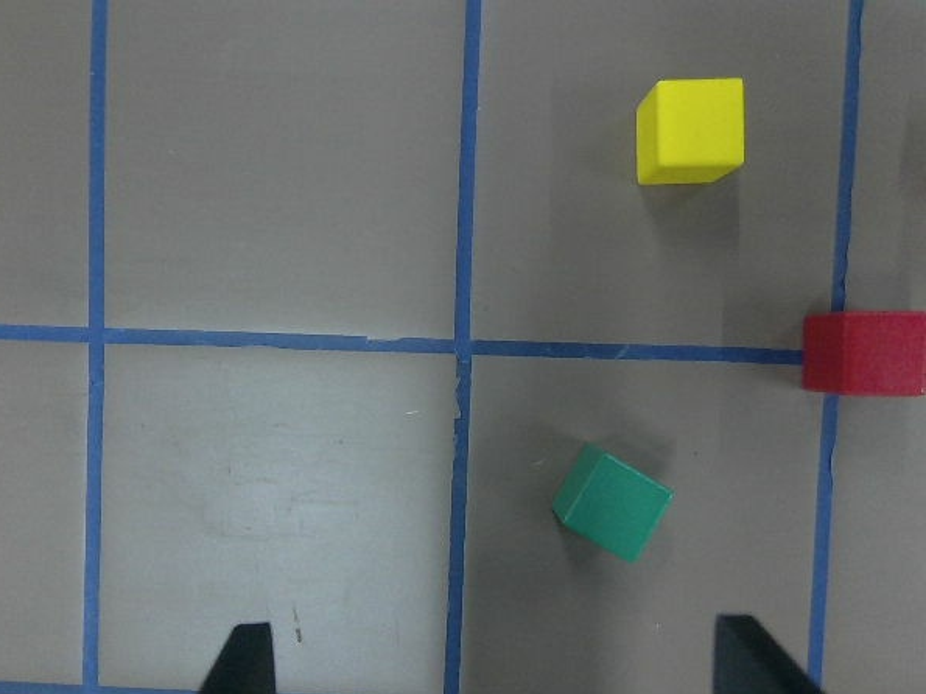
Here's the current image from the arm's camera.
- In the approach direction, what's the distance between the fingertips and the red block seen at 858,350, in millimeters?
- 266 mm
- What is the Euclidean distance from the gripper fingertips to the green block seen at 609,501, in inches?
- 10.9 in
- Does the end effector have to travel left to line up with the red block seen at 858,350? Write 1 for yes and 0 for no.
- 0
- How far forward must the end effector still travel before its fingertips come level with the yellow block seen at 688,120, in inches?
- 10.8 in
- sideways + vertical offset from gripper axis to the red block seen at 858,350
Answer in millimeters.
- 233 mm right, then 43 mm up
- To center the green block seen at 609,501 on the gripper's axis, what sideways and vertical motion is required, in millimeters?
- 89 mm right, then 45 mm down
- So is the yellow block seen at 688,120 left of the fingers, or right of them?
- right
